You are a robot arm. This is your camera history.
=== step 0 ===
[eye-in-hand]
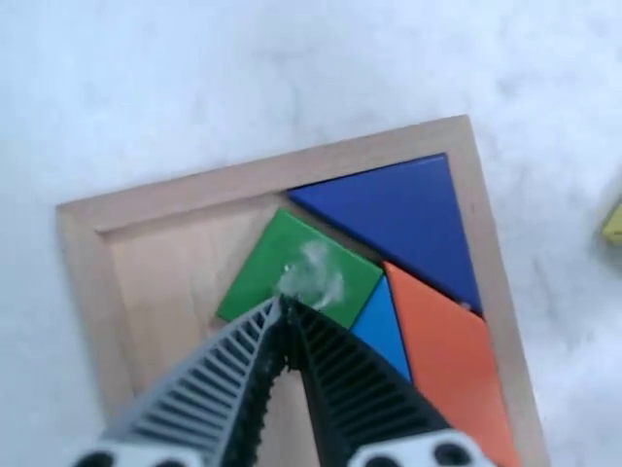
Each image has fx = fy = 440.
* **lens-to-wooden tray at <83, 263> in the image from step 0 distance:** 12 centimetres
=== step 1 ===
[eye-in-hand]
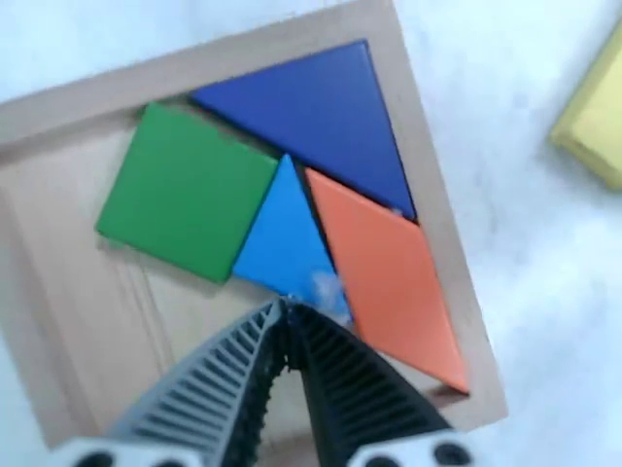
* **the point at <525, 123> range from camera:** 11 centimetres
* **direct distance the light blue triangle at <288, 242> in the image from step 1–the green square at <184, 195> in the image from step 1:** 3 centimetres
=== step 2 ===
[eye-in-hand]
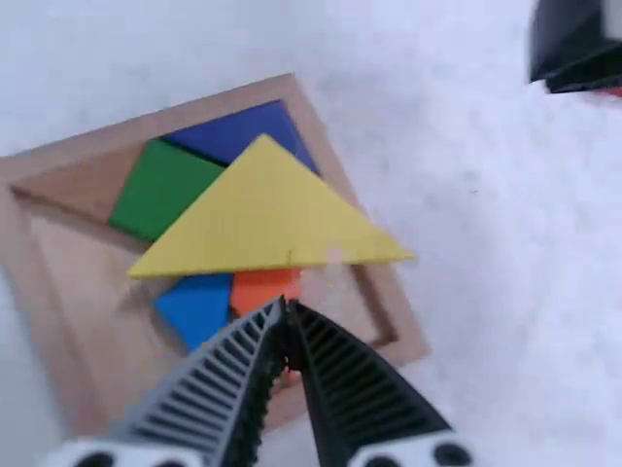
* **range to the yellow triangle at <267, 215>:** 14 centimetres
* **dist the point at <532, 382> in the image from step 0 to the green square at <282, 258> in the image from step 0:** 8 centimetres
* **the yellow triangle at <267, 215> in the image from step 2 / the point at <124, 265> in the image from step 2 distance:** 5 centimetres
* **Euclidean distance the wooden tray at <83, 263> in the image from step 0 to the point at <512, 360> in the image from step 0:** 12 centimetres
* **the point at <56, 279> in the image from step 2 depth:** 14 centimetres
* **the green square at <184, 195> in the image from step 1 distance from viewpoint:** 11 centimetres
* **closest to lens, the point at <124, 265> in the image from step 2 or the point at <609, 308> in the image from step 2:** the point at <124, 265> in the image from step 2
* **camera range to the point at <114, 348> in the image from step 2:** 14 centimetres
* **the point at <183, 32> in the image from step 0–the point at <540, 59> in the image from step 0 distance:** 10 centimetres
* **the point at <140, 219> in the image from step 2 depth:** 14 centimetres
